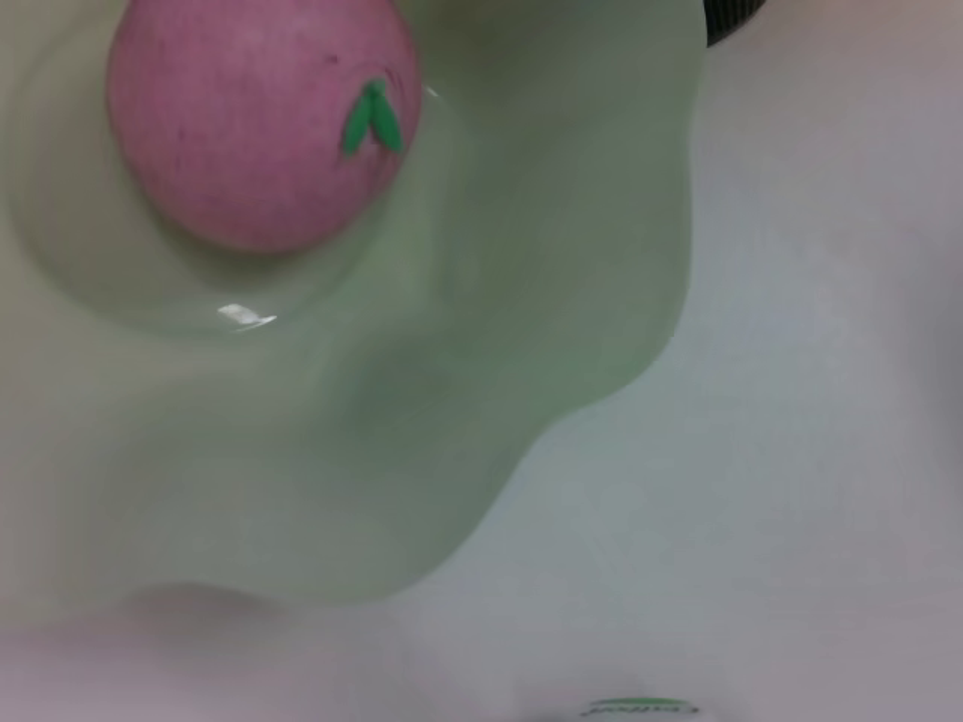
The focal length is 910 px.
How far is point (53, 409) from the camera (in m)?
0.21
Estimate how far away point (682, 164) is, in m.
0.19
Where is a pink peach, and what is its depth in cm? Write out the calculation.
Position in the image: (258, 122)
Opposite edges: (112, 126), (416, 126)
Span in the image = 416 − 112 = 304 px
Actual span ≈ 6.3 cm
Distance from the camera = focal length × actual span ÷ span in the image = 910 × 6.3 ÷ 304 = 18.9 cm
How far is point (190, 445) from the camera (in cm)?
20.1
